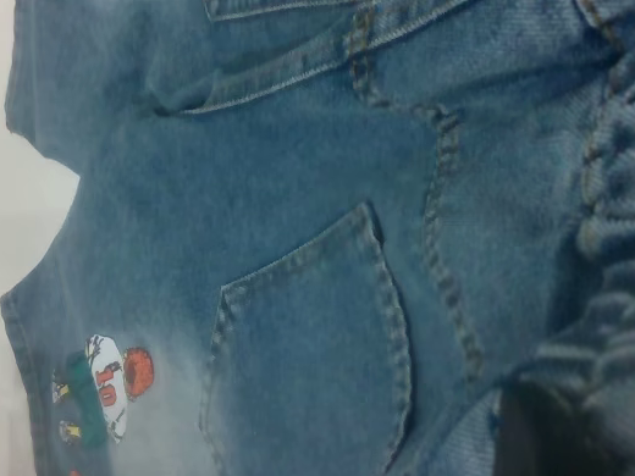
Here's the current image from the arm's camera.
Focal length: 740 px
Q: How do the spot at (142, 32) and the spot at (249, 49) compare, which is closer to the camera? Answer in JSON.
A: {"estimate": "spot at (249, 49)"}
Q: Which has the lower depth value, the spot at (209, 68) or the spot at (553, 454)? Answer in JSON.
A: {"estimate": "spot at (553, 454)"}
Q: Estimate depth: the spot at (22, 12). (Unit: m) Answer in JSON.
A: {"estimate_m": 0.479}
Q: Depth to the spot at (188, 154), please. (Unit: m) Answer in JSON.
A: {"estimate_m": 0.337}
